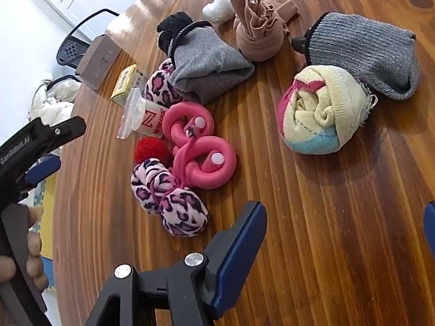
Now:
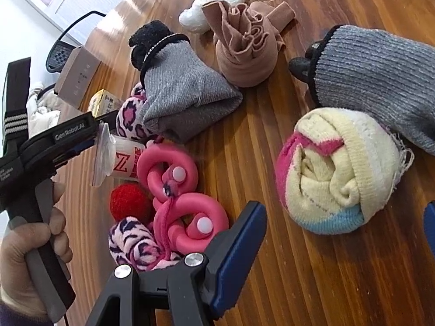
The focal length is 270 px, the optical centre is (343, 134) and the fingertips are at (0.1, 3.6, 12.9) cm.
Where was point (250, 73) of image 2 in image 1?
[262, 48]
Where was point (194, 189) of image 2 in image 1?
[211, 134]
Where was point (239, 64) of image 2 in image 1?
[254, 40]
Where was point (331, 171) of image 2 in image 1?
[316, 103]
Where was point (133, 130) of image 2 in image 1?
[160, 95]
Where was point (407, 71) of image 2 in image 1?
[372, 39]
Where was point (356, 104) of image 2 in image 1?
[337, 64]
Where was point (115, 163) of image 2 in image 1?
[143, 118]
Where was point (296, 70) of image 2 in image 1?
[296, 44]
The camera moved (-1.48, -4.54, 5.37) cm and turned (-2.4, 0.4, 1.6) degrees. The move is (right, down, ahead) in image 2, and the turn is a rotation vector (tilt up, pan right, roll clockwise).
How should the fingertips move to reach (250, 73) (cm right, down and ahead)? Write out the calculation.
In image 1: (262, 48)
Lens distortion: too large to triangulate
Depth: about 18.4 cm
Right of the camera: about -6.8 cm
Down from the camera: about -4.5 cm
Offset = (right, down, depth) - fingertips = (-6.8, -4.5, 18.4) - (0.1, 3.6, 12.9) = (-6.9, -8.1, 5.5) cm
Would closing now pinch that exact spot? no
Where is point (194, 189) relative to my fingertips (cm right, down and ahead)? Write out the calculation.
In image 1: (211, 134)
Lens distortion: too large to triangulate
Depth: about 18.1 cm
Right of the camera: about -11.5 cm
Down from the camera: about 4.2 cm
Offset = (right, down, depth) - fingertips = (-11.5, 4.2, 18.1) - (0.1, 3.6, 12.9) = (-11.6, 0.6, 5.2) cm
Would closing now pinch that exact spot? no
